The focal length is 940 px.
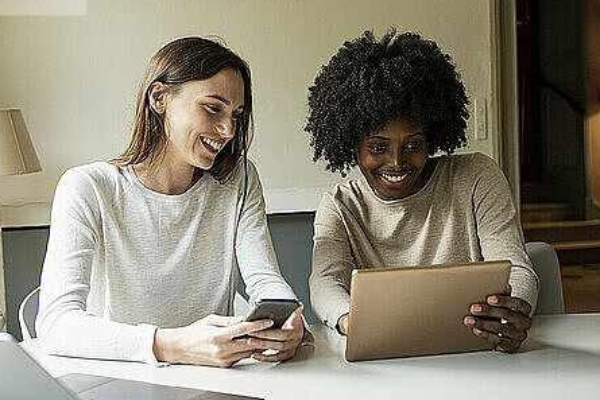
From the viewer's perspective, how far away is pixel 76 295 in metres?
1.76

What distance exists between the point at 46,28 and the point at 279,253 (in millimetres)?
1117

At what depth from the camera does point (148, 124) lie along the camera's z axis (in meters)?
2.05

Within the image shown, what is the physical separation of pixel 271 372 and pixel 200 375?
0.40 ft

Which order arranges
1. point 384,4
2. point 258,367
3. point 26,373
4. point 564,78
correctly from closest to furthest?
point 26,373 < point 258,367 < point 384,4 < point 564,78

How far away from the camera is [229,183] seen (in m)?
2.11

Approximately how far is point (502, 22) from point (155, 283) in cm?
206

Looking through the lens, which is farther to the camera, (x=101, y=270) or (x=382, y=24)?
(x=382, y=24)

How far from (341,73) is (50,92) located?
4.29ft

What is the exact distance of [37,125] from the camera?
3154 mm

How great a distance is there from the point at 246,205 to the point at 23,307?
579mm

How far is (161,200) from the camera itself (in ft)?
6.58

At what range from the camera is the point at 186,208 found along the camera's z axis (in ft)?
6.68

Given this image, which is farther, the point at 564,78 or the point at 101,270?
the point at 564,78

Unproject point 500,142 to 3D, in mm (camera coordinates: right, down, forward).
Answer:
(753, -217, 3515)

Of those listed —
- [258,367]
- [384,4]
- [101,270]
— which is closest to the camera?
[258,367]

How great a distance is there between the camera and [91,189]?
1921 mm

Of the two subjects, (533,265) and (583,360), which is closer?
(583,360)

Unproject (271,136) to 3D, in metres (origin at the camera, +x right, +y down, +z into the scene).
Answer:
(-0.10, -0.23, 3.33)

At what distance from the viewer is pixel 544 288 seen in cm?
221

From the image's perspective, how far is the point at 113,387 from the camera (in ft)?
4.80

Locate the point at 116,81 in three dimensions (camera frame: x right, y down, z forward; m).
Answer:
(-0.63, -0.41, 3.21)

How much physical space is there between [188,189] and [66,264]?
37 cm
